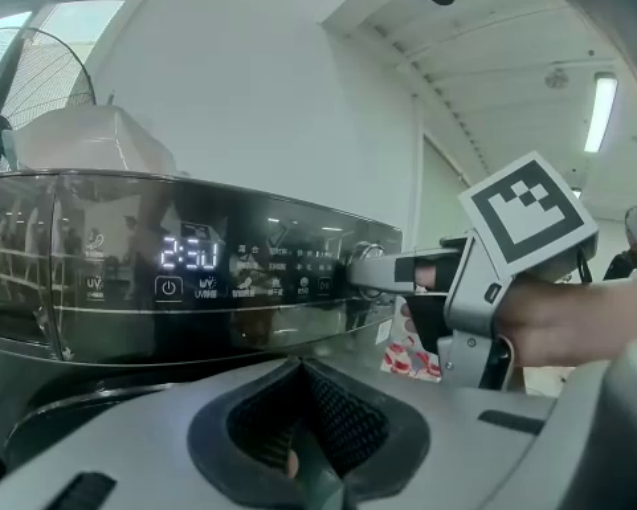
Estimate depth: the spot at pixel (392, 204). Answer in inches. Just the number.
60.5
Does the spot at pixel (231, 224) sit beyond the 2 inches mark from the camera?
yes
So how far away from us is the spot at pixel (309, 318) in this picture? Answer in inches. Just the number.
7.3
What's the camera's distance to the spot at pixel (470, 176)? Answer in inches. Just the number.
122.6
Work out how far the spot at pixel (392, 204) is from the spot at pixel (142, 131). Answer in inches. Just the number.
63.3
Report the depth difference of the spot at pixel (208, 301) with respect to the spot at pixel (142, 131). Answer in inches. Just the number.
-1.1
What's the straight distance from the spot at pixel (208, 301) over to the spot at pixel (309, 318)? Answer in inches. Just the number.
3.8
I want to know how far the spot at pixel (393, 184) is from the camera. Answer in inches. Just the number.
60.0
